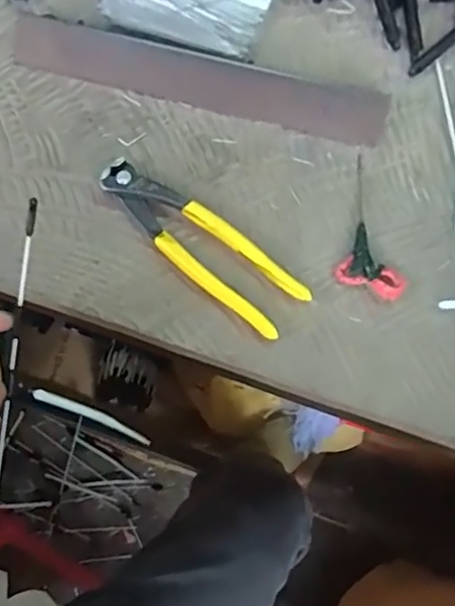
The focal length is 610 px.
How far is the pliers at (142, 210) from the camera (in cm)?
41.8
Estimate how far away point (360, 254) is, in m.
0.425
